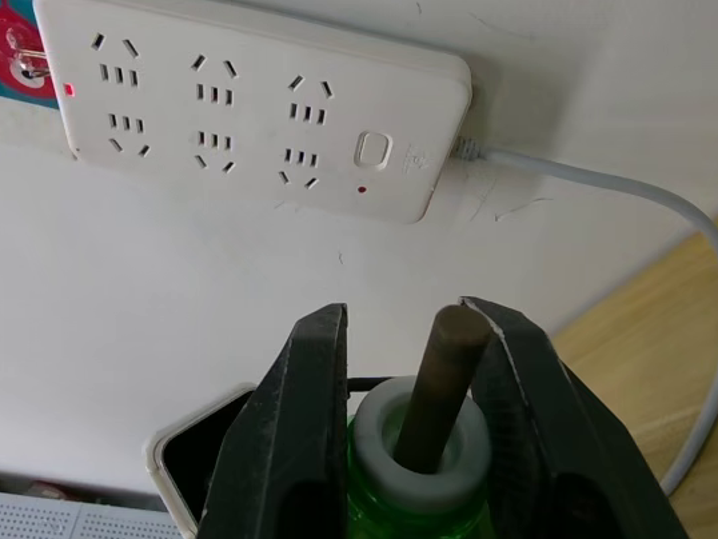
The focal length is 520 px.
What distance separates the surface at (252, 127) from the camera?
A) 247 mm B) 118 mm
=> A
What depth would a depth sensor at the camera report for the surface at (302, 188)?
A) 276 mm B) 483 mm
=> A
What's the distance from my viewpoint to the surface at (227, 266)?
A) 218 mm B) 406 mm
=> B
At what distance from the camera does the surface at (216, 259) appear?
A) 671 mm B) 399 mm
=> B
